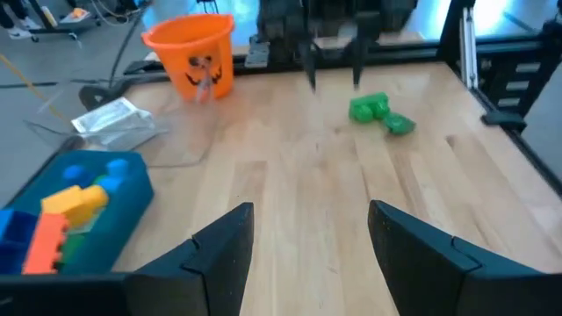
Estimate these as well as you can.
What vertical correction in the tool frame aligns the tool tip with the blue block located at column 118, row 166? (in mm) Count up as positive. -75
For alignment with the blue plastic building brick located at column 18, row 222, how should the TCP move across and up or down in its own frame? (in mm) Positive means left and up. [+278, -100]
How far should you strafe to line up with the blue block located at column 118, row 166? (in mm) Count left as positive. +224
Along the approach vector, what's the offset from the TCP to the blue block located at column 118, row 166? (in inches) 9.5
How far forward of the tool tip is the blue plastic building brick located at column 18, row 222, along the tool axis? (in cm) 14.9
